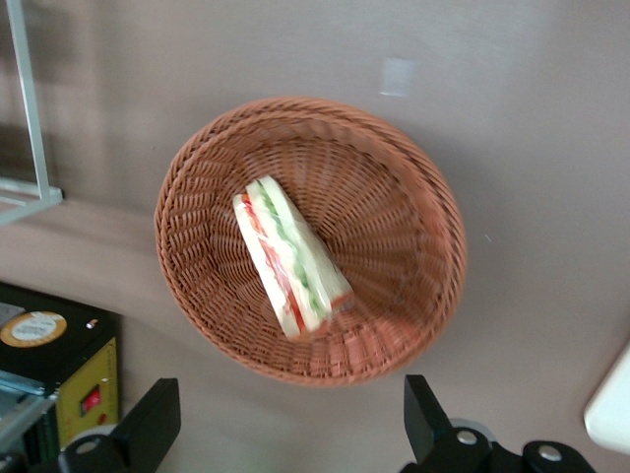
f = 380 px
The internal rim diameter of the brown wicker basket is 273 mm.
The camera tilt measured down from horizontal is 66 degrees.
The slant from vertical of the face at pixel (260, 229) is 51 degrees.
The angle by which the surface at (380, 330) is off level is 52 degrees.
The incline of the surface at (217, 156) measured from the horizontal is 63 degrees.
